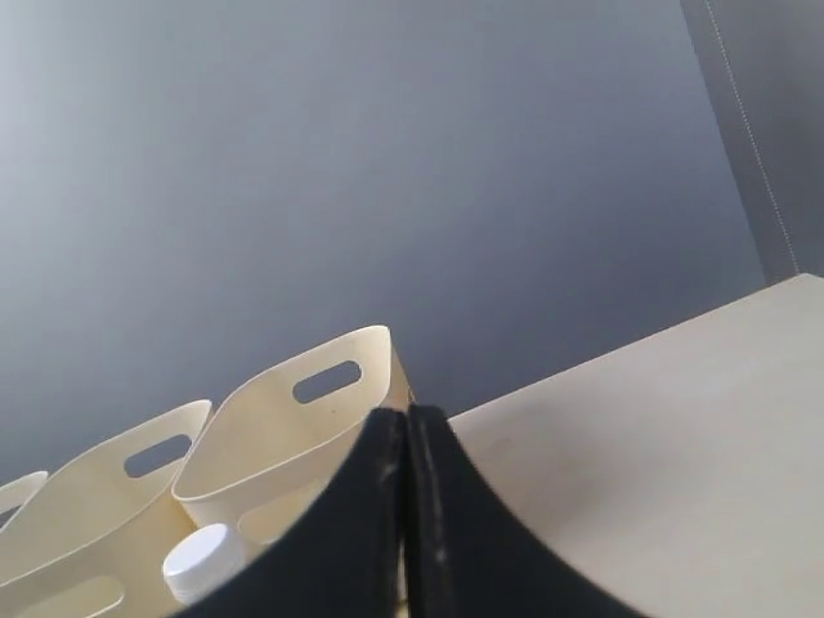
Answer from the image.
In the wrist view, how should the gripper be shifted to sit in line with the bottle cap? In inches, please.

4 in to the left, 7 in down

Could you estimate how far the bottle cap is from the camera? In inches, please.

~13 in

